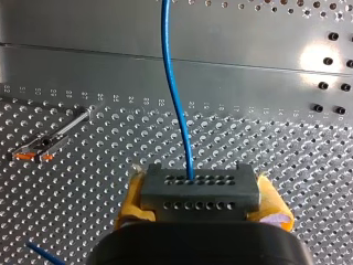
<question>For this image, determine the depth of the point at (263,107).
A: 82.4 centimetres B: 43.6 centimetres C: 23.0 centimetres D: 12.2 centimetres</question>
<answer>B</answer>
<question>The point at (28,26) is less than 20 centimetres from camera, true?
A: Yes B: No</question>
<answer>B</answer>
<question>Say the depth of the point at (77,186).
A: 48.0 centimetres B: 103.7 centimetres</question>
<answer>A</answer>
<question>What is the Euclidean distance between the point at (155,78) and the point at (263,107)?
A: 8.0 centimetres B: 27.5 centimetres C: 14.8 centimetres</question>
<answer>C</answer>
